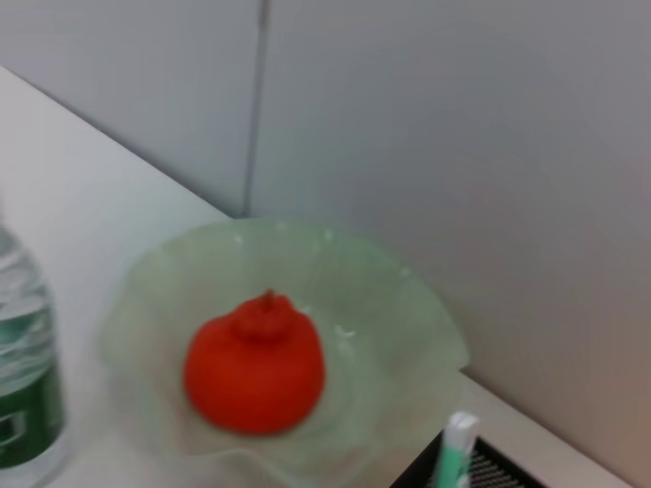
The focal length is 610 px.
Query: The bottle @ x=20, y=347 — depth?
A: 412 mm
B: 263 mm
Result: B: 263 mm
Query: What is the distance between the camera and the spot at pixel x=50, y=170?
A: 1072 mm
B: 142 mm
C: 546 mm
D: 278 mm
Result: C: 546 mm
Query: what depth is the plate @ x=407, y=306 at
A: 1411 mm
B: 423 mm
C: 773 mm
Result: B: 423 mm
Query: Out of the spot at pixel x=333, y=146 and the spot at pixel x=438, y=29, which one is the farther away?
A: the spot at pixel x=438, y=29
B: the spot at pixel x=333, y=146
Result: B: the spot at pixel x=333, y=146
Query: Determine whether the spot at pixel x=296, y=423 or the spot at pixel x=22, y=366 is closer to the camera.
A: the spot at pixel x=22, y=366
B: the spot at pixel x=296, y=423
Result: A: the spot at pixel x=22, y=366
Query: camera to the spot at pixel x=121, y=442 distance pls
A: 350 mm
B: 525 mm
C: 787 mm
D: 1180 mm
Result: A: 350 mm
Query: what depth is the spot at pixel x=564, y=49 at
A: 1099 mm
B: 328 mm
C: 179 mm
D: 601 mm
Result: B: 328 mm
